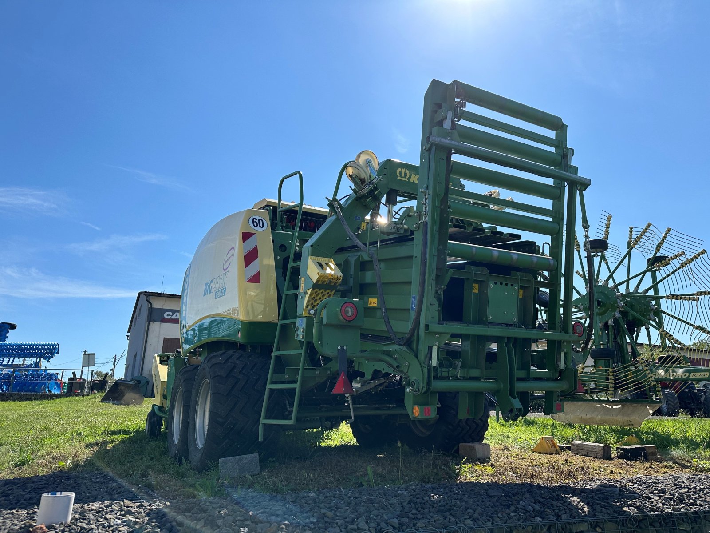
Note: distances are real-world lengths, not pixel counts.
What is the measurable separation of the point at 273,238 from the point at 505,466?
360 cm

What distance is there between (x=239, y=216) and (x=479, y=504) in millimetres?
3945

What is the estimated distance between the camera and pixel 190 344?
7.97m

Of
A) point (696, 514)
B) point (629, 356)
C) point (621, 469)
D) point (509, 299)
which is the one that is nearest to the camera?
point (696, 514)

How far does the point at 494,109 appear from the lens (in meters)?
5.29

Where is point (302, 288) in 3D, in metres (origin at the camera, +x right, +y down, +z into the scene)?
(-0.50, 0.21, 5.59)

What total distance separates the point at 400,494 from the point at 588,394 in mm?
5737

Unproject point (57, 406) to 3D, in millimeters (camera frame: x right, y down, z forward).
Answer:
(-9088, 4276, 17703)

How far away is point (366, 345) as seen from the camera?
527 centimetres

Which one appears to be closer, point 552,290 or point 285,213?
point 552,290

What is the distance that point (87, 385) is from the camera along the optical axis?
90.8 feet

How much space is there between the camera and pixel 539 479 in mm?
5484

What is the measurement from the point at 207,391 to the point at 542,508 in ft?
12.2

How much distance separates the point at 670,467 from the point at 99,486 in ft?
19.8

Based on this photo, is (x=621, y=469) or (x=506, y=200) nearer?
(x=506, y=200)

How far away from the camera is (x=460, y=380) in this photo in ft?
15.9

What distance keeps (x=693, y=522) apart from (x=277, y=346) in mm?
3840

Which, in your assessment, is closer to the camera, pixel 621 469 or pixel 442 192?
pixel 442 192

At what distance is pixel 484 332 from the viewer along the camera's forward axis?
4.87m

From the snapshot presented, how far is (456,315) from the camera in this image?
17.6 ft

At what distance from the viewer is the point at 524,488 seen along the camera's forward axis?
4.74 metres

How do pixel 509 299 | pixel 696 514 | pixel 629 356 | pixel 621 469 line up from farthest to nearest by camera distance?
pixel 629 356 → pixel 621 469 → pixel 509 299 → pixel 696 514

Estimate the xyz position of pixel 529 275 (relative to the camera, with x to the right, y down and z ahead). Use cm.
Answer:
(165, 8, 549)
